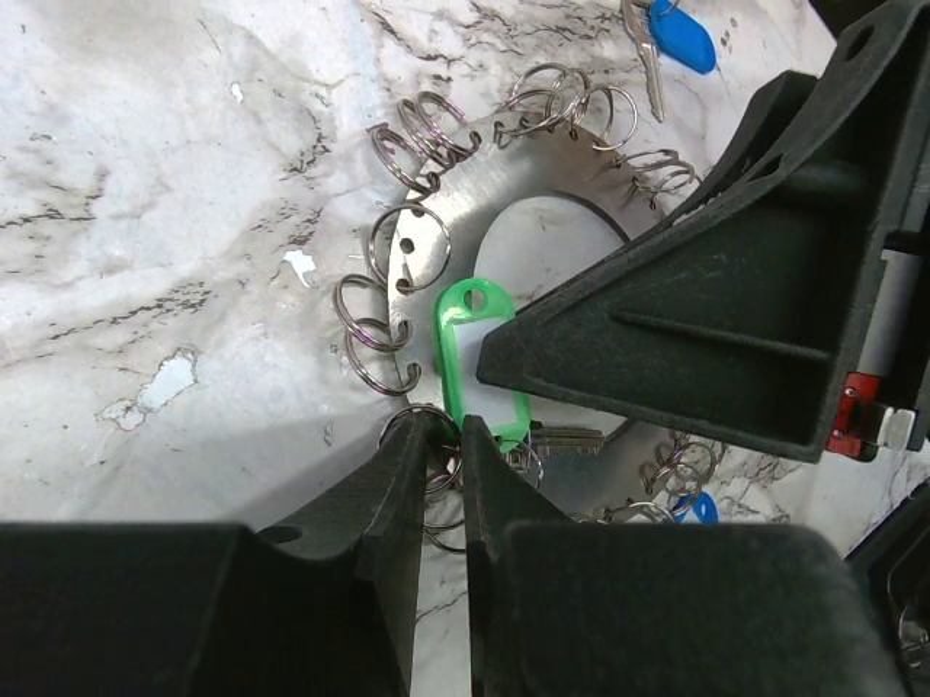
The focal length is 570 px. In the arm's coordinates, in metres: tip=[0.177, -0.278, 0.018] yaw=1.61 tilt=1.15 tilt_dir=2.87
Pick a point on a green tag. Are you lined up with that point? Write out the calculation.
Green tag: pixel (472, 305)
Going straight down, the gripper lands at: (434, 428)
Offset right in the picture ≈ 0.008 m
Offset up in the picture ≈ 0.034 m
Picture right, in the arm's axes = (cos(yaw), sin(yaw)) = (cos(1.61), sin(1.61)) = (-0.039, 0.999)
Picture up, in the arm's axes = (-sin(yaw), cos(yaw)) = (-0.999, -0.039)
Move = offset right × picture right + offset up × picture up = 0.008 × (-0.039, 0.999) + 0.034 × (-0.999, -0.039) = (-0.034, 0.007) m
Goal = tip + move = (0.177, -0.278) + (-0.034, 0.007) = (0.143, -0.271) m
Distance to move = √((-0.034)² + 0.007²) = 0.035 m
Lined up (within 0.02 m)? 0.035 ≥ 0.02, so no
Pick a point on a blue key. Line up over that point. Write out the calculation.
Blue key: pixel (679, 37)
Going straight down, the gripper lands at: (434, 428)
Offset right in the picture ≈ 0.116 m
Offset up in the picture ≈ 0.170 m
Picture right, in the arm's axes = (cos(yaw), sin(yaw)) = (cos(1.61), sin(1.61)) = (-0.039, 0.999)
Picture up, in the arm's axes = (-sin(yaw), cos(yaw)) = (-0.999, -0.039)
Move = offset right × picture right + offset up × picture up = 0.116 × (-0.039, 0.999) + 0.170 × (-0.999, -0.039) = (-0.174, 0.109) m
Goal = tip + move = (0.177, -0.278) + (-0.174, 0.109) = (0.003, -0.169) m
Distance to move = √((-0.174)² + 0.109²) = 0.205 m
Lined up already (within 0.02 m)? 0.205 ≥ 0.02, so no
